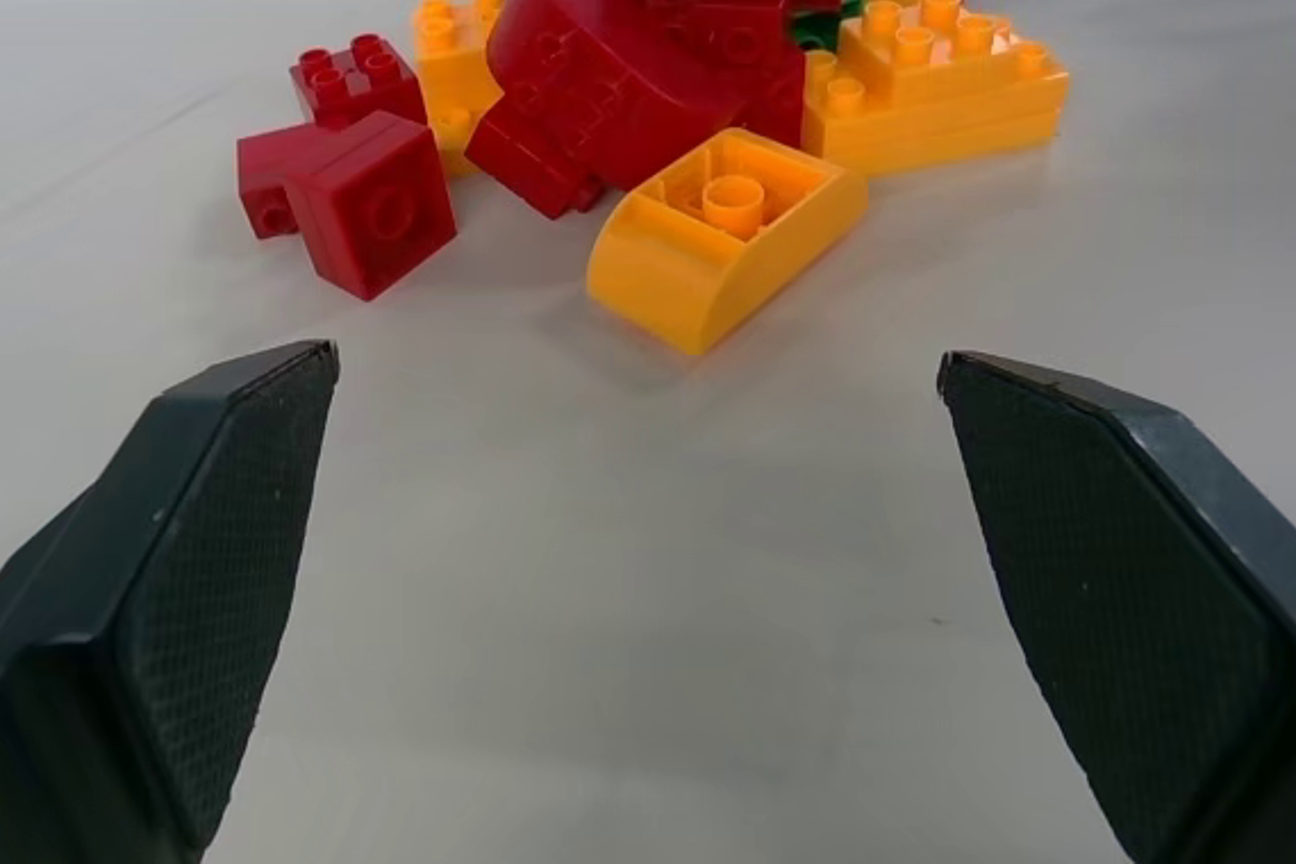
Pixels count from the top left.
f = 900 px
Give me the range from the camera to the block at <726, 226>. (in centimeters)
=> 17.9 centimeters
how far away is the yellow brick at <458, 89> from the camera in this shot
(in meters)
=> 0.228 meters
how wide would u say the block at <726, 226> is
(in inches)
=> 1.3 inches
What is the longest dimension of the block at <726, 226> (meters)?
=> 0.051 meters
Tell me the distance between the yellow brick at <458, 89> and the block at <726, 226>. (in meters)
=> 0.087 meters
